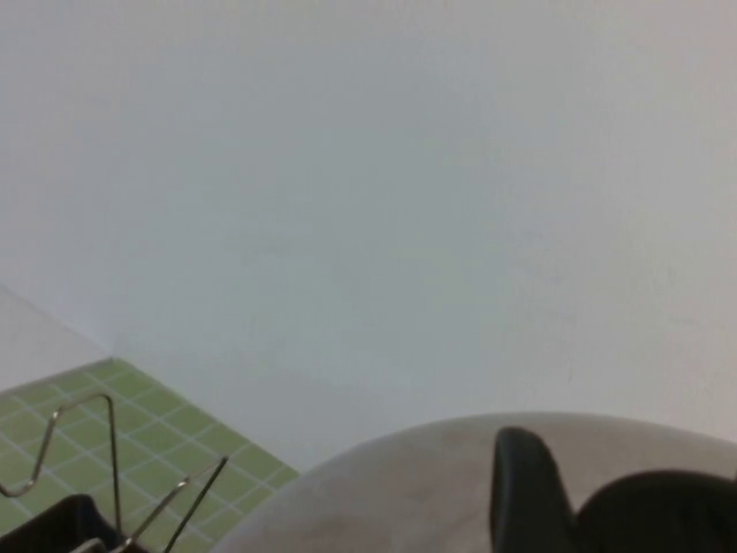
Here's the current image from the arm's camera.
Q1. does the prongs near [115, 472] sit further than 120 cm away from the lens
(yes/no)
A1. No

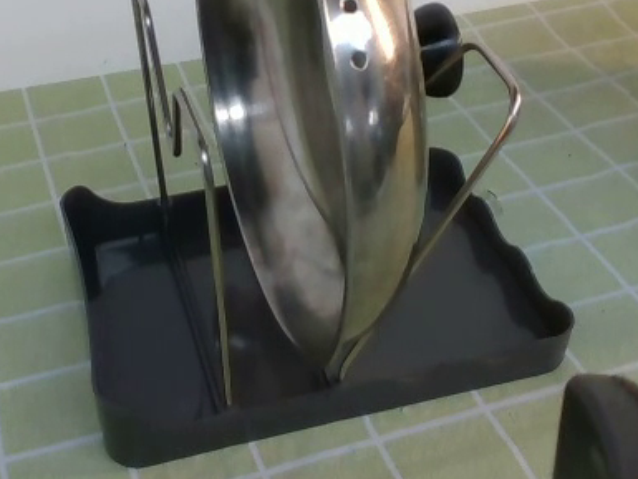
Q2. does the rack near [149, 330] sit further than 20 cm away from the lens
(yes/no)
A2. Yes

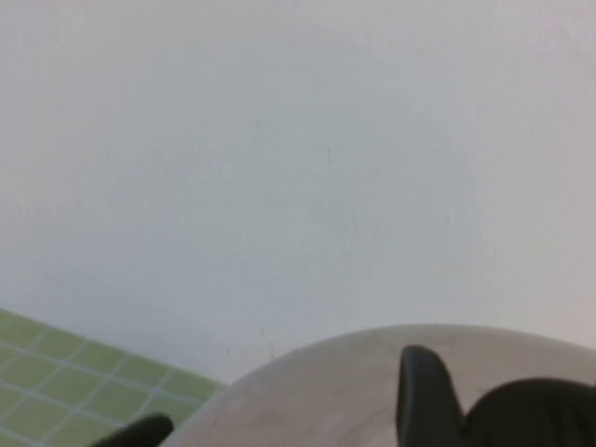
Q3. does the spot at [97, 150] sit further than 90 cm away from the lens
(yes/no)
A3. No

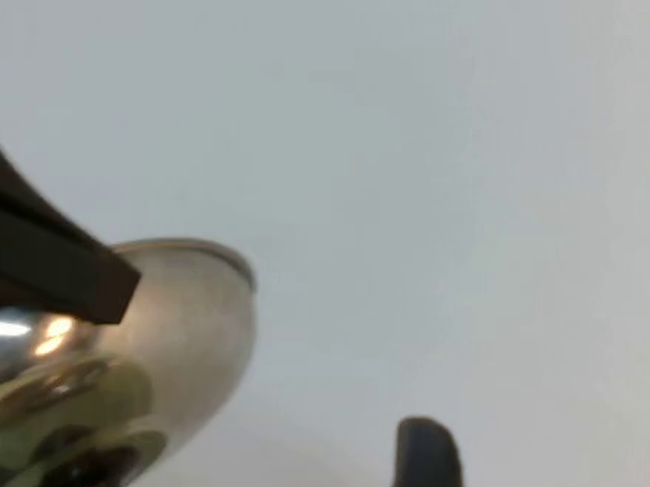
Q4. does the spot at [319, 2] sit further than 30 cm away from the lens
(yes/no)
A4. Yes

